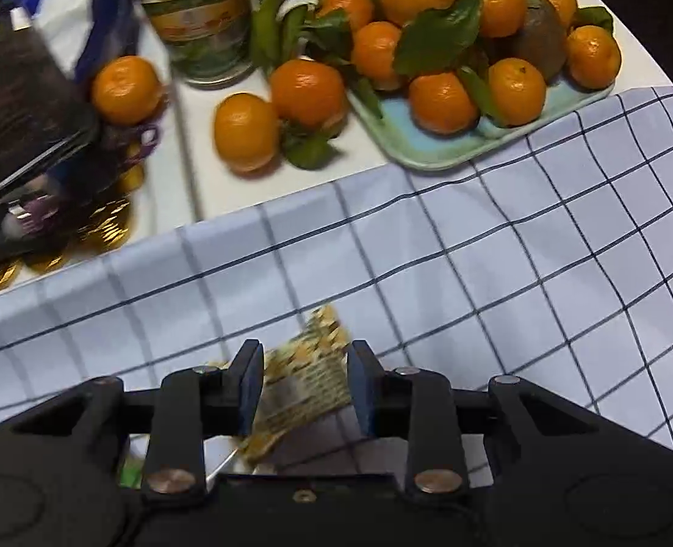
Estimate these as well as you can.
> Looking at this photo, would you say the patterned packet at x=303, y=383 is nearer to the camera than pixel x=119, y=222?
yes
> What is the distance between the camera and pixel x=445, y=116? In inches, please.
It's 9.3 in away.
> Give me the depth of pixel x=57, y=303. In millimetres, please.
About 201 mm.
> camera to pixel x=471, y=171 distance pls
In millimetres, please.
About 249 mm.
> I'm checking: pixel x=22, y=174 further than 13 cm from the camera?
yes
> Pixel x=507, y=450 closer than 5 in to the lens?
yes
